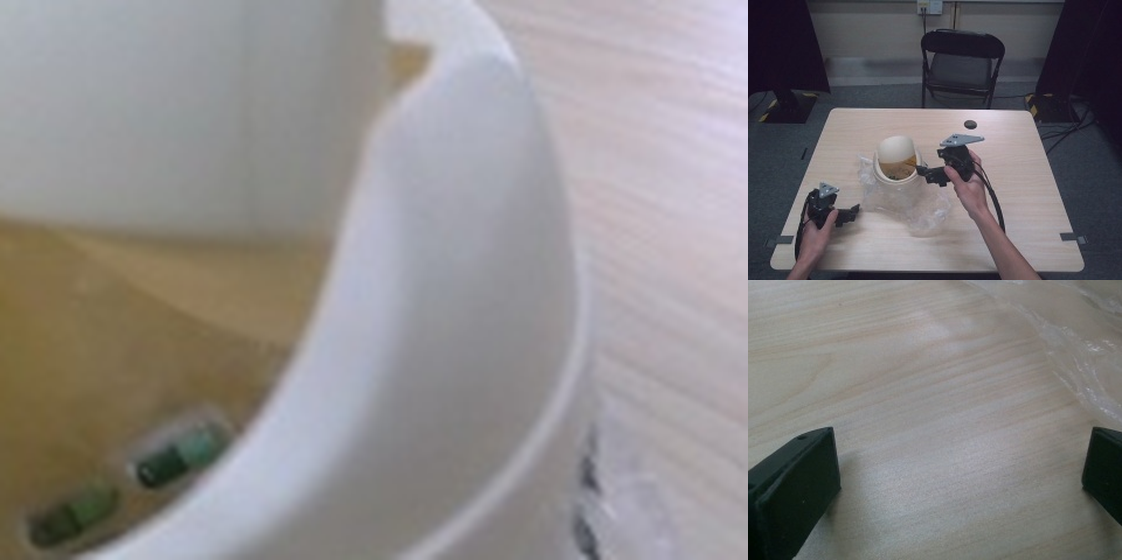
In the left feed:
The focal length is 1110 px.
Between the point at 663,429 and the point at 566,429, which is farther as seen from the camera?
the point at 663,429

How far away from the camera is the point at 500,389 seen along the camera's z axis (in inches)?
5.44

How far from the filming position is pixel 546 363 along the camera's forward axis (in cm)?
14.8

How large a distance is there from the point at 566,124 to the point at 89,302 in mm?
233

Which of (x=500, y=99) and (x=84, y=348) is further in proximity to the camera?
(x=84, y=348)

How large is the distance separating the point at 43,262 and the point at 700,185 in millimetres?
239

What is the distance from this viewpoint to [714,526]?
0.29 meters

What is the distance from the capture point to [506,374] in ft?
0.45

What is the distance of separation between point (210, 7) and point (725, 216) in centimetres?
29.0

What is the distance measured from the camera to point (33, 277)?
229mm

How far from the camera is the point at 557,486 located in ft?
0.51

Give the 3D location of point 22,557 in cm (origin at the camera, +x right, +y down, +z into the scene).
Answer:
(-7.6, 6.0, 23.2)

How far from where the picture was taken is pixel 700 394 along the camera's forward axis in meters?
0.32

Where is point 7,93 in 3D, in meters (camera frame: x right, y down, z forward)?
(-0.040, -0.020, 0.121)

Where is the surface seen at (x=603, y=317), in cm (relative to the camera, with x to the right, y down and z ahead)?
(7.0, 1.2, 34.7)

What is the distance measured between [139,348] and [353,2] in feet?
0.48

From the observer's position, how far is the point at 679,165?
1.295ft

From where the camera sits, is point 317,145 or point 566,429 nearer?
point 317,145

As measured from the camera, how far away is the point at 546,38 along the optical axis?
0.46 metres

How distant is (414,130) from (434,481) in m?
0.04

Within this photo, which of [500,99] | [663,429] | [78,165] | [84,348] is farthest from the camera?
[663,429]

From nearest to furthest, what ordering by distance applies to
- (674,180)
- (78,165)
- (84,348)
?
1. (78,165)
2. (84,348)
3. (674,180)
